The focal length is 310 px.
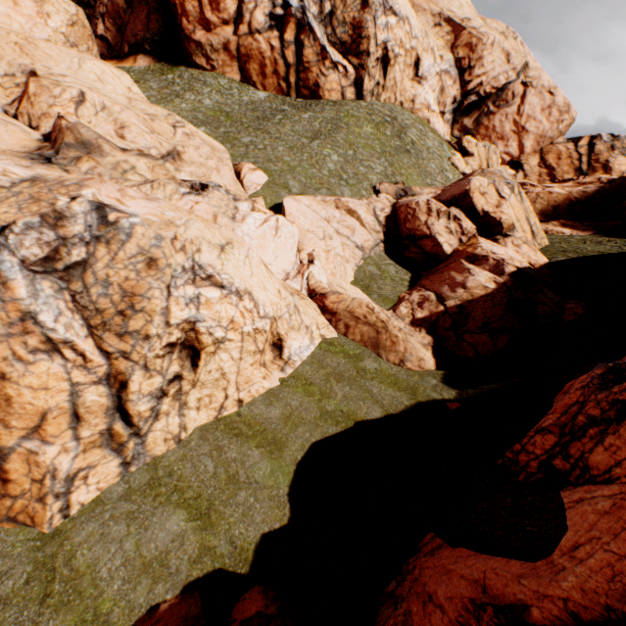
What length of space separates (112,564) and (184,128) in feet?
87.6

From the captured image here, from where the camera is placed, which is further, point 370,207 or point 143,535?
point 370,207

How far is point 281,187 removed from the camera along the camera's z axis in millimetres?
25346

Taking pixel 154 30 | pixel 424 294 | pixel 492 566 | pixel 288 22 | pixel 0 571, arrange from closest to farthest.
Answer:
pixel 492 566
pixel 0 571
pixel 424 294
pixel 288 22
pixel 154 30

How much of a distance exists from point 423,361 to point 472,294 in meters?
5.72

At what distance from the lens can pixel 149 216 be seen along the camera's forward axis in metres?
10.7

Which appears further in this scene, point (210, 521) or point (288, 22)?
point (288, 22)

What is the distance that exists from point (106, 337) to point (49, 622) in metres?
7.05

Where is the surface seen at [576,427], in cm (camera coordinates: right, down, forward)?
(694, 302, 827)

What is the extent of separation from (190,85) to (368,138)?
2171 centimetres

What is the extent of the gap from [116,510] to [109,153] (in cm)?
1766

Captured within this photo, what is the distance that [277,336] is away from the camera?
1424 cm

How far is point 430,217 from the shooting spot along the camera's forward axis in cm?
2365

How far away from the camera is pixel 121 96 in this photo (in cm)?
2449

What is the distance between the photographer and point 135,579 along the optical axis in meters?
8.46

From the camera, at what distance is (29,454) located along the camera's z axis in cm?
884

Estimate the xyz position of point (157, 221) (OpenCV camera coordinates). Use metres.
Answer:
(-5.32, -3.10, 10.68)

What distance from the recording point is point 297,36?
122 ft

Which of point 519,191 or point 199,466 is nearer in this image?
point 199,466

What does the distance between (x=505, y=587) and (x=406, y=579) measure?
276 cm

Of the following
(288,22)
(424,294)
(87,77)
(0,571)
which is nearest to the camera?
(0,571)

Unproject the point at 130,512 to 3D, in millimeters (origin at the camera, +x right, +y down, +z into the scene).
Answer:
(-5573, 6117, 9582)

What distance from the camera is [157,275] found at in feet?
32.3
